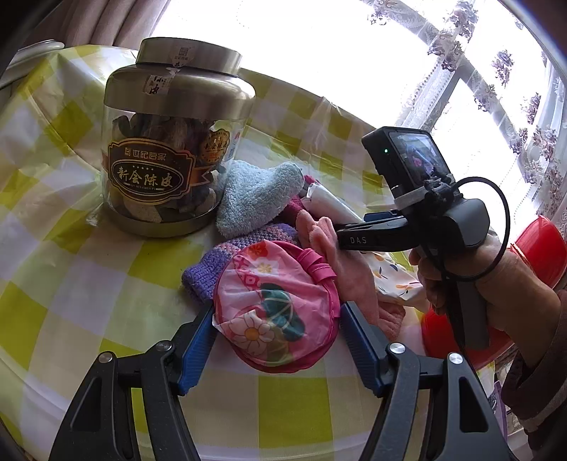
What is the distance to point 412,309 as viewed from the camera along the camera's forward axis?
256 millimetres

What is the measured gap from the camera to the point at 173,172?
13.9 centimetres

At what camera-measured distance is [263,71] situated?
392 mm

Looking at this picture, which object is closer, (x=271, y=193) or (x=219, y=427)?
(x=219, y=427)

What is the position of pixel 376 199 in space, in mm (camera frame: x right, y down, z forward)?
(221, -102, 456)

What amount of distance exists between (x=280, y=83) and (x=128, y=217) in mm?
424

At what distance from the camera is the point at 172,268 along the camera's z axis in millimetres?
166

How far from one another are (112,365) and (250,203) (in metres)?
0.170

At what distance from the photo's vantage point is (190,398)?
10.3 centimetres

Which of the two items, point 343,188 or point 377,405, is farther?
point 343,188

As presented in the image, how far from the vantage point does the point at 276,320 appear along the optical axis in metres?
0.097

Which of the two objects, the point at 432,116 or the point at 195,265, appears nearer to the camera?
the point at 195,265

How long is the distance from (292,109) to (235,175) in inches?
11.57

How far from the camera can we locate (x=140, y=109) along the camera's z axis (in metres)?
0.097

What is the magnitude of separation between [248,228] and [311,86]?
1.507ft

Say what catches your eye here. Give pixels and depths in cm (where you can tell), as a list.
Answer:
- round pink flowered pouch (276, 305): 10.2 cm
- red plastic container (531, 255)
- checked tablecloth (71, 284)
- metal lid (187, 56)

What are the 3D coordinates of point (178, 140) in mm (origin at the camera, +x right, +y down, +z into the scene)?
(-69, -71, 125)

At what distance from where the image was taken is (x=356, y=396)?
0.465 ft
